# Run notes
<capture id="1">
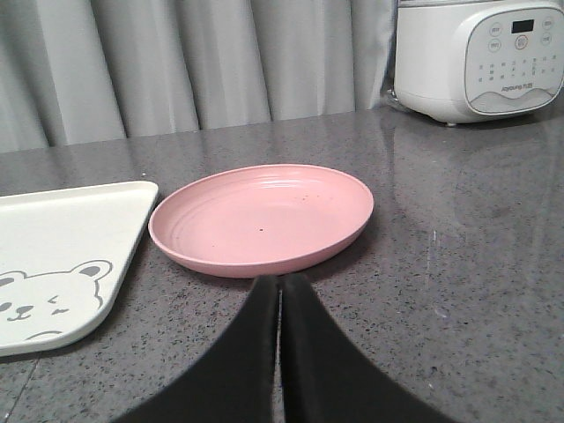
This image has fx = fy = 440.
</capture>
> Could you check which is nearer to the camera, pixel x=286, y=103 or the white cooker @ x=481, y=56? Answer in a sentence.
The white cooker @ x=481, y=56 is closer to the camera.
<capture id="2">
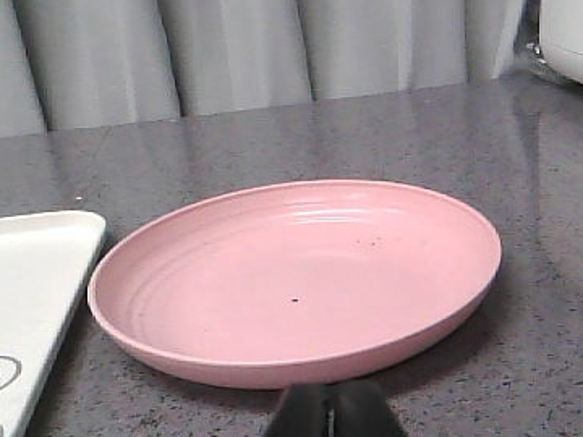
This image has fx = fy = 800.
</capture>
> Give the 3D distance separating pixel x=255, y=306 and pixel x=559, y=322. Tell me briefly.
approx 14.4 cm
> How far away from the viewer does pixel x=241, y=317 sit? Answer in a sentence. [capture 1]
I'd say 9.1 cm.
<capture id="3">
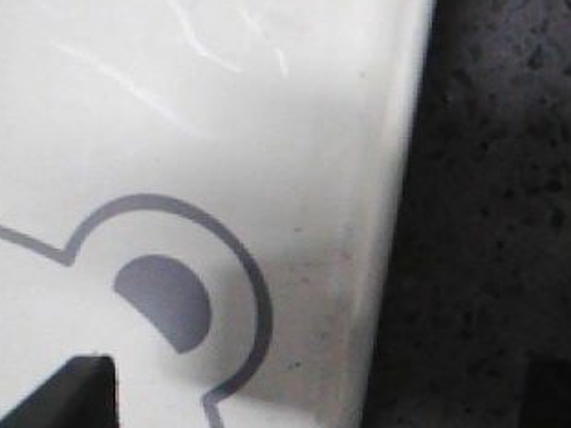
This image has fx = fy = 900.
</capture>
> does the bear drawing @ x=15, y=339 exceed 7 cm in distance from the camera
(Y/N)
Y
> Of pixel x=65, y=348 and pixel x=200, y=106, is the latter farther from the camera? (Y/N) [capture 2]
Y
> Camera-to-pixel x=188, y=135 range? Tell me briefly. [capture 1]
Estimated at 75.9 cm.
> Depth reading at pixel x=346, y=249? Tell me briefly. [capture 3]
13.1 cm.
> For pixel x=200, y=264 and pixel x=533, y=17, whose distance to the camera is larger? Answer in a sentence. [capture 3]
Pixel x=200, y=264 lies farther out.
